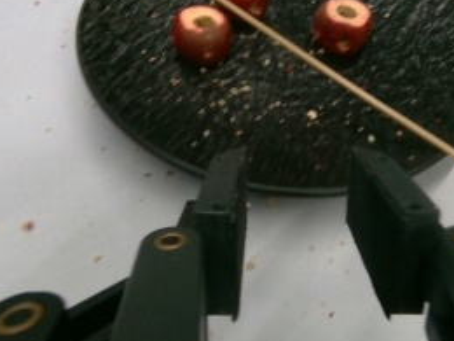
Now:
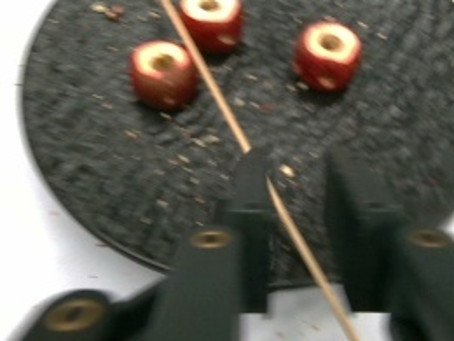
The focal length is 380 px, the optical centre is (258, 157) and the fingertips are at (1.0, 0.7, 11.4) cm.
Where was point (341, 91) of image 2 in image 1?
[354, 57]
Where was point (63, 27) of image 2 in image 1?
out of view
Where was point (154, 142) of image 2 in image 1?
[194, 89]
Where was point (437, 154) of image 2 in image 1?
[440, 102]
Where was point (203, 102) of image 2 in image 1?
[235, 60]
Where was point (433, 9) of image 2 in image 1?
out of view
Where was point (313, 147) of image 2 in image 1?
[332, 98]
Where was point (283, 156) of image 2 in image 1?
[307, 104]
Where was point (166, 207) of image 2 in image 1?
[208, 136]
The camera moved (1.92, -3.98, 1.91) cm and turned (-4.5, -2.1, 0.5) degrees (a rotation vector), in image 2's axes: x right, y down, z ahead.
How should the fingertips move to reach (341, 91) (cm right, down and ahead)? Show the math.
Same point in image 1: (354, 57)
Lens distortion: small
Without the rotation = (354, 57) rotated by (4.5, 2.1, -0.5) degrees = (370, 22)
Disparity in y = 22 - 91 = -69 px
Pixels from centre = 22 - 157 = -135 px
Depth = (focal length × move down - pixels from centre × move ahead) / disparity = (380 × (-3.98) - (-135) × 1.91) / (-69) = (-1512.4 - (-257.85)) / (-69) = -1254.55 / (-69) = 18.2 cm
Right of the camera = (x - centre x) × depth / focal length = (341 - 258) × 18.2 / 380 = 4.0 cm
Down from the camera = (y - centre y) × depth / focal length = (91 - 157) × 18.2 / 380 = -3.2 cm
Offset = (right, down, depth) - fingertips = (4.0, -3.2, 18.2) - (1.0, 0.7, 11.4) = (3.0, -3.9, 6.8) cm
Would closing now pinch that exact spot? no
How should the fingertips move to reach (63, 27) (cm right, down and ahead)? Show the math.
Same point in image 1: out of view, so can't triangulate
Estimated depth ≈ 17.6 cm
Right of the camera = (x - centre x) × depth / focal length = (63 - 258) × 17.6 / 380 = -9.0 cm
Down from the camera = (y - centre y) × depth / focal length = (27 - 157) × 17.6 / 380 = -6.0 cm
Offset = (right, down, depth) - fingertips = (-9.0, -6.0, 17.6) - (1.0, 0.7, 11.4) = (-10.0, -6.7, 6.2) cm
Would closing now pinch that exact spot? no
